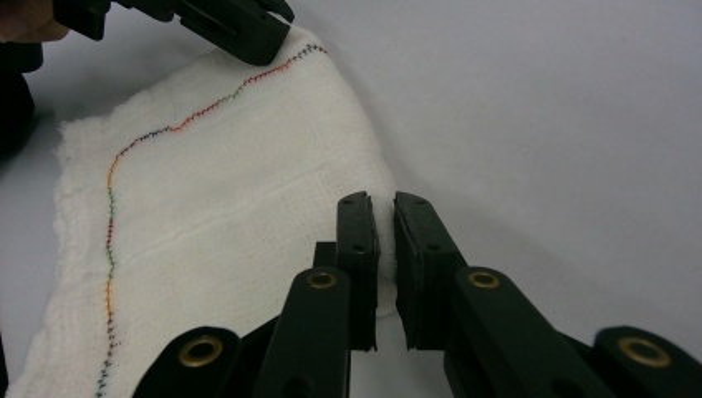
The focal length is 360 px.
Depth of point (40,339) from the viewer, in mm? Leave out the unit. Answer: 113
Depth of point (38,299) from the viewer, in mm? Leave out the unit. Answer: 151
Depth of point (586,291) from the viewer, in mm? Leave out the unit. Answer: 100
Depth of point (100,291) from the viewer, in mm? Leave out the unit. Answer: 114
